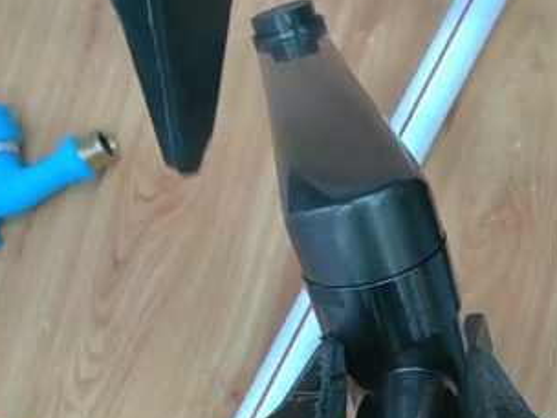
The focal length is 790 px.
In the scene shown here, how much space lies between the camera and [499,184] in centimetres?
41.0

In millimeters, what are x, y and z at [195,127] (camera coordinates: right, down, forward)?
(-18, -18, 184)

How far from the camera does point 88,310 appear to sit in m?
0.487

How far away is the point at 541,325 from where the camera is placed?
1.259ft

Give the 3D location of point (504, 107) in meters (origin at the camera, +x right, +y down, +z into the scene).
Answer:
(0.123, -0.055, 0.420)

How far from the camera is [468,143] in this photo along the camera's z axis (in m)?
0.423

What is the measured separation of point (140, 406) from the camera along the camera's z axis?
1.505ft

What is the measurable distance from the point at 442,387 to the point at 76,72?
1.449 ft

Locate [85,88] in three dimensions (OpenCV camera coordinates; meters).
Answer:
(-0.116, -0.073, 0.527)

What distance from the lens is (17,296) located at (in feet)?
1.666

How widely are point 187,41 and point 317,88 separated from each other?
30mm

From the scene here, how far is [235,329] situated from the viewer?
0.448m

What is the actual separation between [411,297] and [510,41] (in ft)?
1.081

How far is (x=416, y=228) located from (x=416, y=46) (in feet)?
1.097

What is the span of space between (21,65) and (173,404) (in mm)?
246

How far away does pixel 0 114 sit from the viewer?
0.514 meters

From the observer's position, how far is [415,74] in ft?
1.446
